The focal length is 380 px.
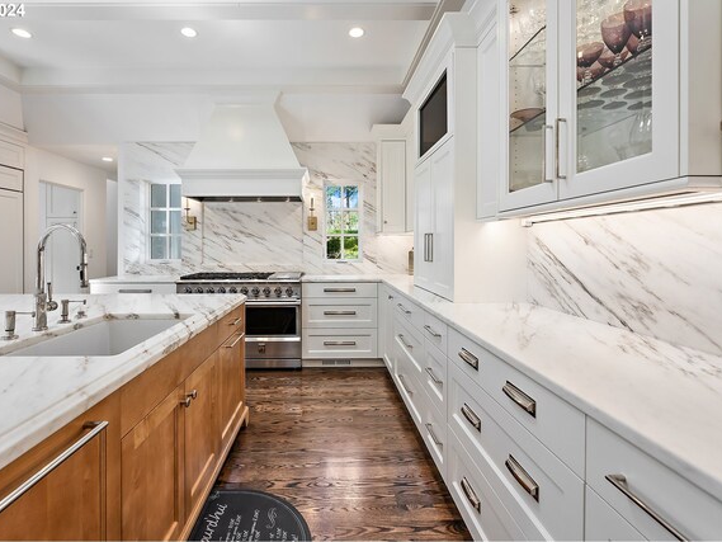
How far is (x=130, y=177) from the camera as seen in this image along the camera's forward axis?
4.71m

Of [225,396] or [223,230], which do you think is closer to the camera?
[225,396]

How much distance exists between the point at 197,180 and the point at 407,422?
3.02 m

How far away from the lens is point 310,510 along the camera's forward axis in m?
1.77

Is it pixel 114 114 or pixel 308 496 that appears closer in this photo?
pixel 308 496

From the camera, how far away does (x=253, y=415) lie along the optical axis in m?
2.79

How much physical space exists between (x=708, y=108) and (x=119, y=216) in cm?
538

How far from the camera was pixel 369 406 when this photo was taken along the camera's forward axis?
294 centimetres

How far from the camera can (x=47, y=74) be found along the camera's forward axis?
3.80 m

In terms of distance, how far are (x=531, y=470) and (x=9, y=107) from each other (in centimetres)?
550

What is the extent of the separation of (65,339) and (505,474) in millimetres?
1642

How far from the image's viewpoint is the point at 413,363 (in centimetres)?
250

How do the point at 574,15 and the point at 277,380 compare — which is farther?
the point at 277,380

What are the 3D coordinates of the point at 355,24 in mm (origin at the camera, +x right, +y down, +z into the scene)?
(-36, -1861, 2913)

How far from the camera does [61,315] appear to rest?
1.62 meters

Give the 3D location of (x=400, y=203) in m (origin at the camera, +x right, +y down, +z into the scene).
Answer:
(0.43, -0.72, 4.13)

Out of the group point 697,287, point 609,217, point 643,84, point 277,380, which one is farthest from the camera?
point 277,380

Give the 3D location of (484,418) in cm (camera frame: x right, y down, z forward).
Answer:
(43, 52, 134)

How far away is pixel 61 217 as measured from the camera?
235 inches

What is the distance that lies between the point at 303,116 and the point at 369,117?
0.72 meters

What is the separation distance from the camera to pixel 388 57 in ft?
11.2

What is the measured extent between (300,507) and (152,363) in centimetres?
111

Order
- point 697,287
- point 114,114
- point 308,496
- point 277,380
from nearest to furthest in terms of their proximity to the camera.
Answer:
point 697,287, point 308,496, point 277,380, point 114,114
